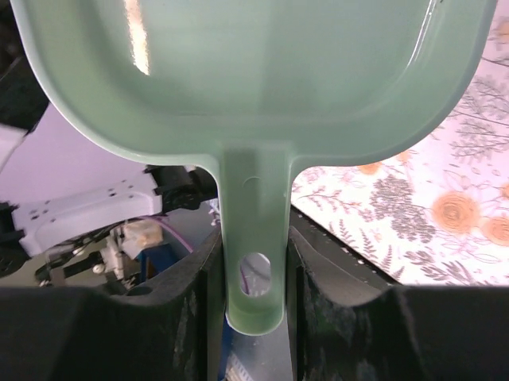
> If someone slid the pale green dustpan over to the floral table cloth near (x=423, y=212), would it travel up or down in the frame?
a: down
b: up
a
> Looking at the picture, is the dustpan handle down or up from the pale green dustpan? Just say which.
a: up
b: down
b
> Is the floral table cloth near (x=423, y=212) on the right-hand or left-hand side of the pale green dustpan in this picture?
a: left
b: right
b
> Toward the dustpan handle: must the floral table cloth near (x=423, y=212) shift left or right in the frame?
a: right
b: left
b
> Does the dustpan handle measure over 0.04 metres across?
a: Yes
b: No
b
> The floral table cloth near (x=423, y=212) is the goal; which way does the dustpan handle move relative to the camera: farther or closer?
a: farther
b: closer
a
